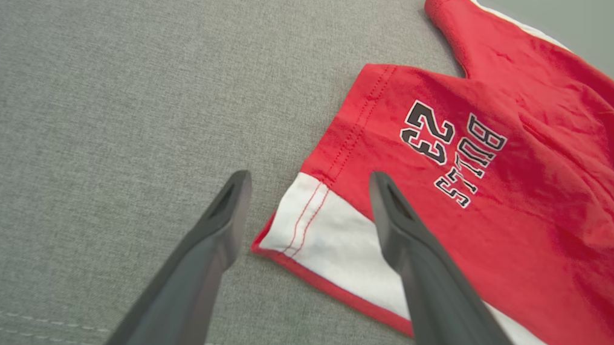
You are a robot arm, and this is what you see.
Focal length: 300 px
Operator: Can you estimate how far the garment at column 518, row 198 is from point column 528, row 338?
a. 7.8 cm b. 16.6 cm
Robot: a
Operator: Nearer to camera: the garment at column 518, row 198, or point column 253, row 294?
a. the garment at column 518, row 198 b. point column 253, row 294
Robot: b
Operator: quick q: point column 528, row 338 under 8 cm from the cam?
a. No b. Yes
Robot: a
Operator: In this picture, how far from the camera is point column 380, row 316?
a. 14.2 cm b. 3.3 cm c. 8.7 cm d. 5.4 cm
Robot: a
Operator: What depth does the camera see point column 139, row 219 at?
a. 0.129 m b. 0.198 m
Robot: a
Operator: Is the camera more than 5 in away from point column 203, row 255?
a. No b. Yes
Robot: a
